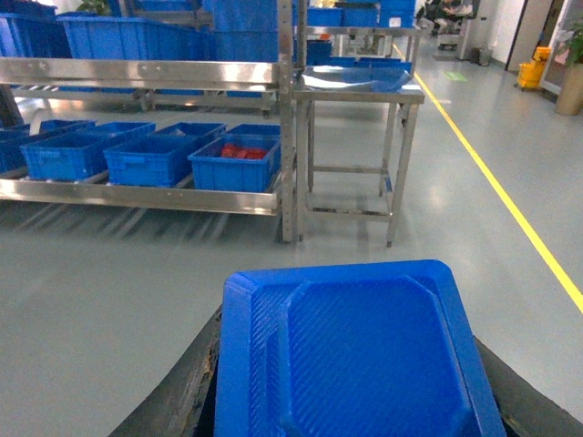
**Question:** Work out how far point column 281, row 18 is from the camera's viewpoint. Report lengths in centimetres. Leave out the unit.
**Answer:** 136.5

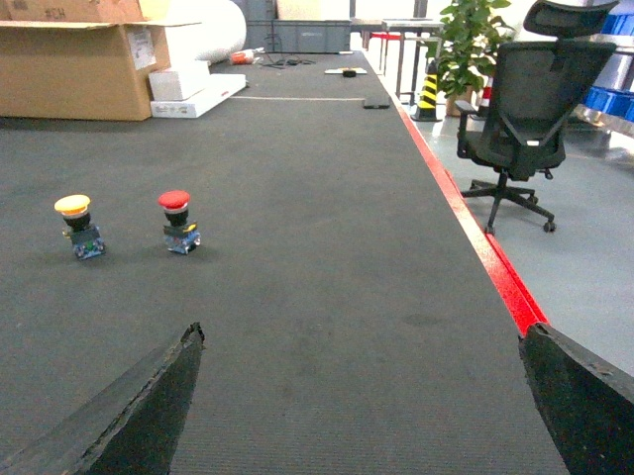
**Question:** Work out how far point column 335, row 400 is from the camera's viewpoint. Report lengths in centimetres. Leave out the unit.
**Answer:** 34.0

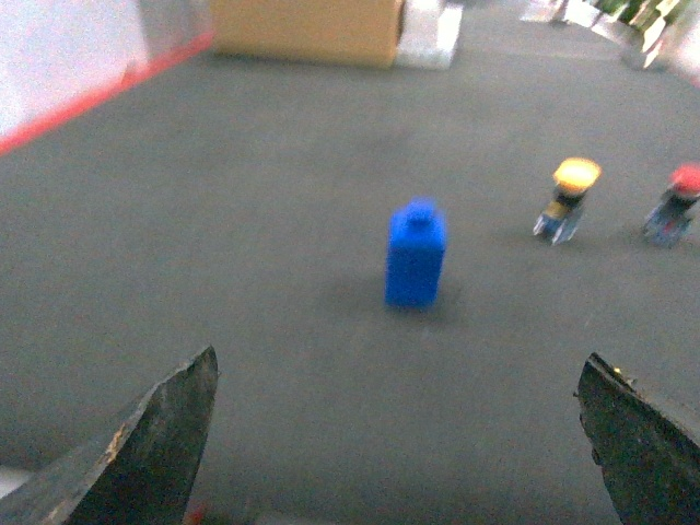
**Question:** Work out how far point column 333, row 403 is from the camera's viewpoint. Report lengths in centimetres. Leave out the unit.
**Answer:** 32.4

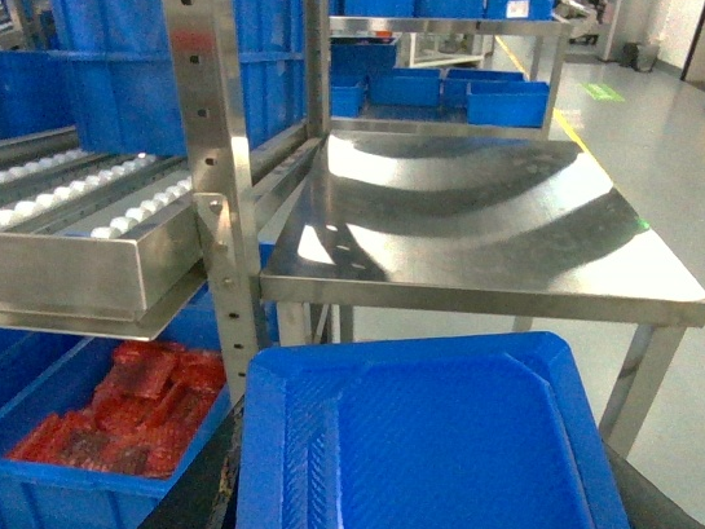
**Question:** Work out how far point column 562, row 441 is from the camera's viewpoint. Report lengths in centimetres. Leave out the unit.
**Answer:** 6.4

